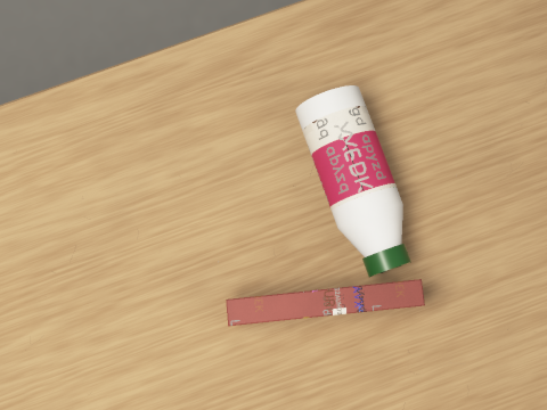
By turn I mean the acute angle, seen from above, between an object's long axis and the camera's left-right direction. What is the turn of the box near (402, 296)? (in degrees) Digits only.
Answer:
6
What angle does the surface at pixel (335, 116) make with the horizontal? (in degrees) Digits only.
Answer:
3
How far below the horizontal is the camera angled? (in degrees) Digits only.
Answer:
82
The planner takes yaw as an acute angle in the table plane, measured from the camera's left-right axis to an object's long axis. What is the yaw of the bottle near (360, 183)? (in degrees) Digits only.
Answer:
71
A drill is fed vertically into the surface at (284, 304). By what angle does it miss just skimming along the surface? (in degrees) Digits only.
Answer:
90
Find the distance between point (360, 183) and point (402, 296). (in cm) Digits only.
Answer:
8
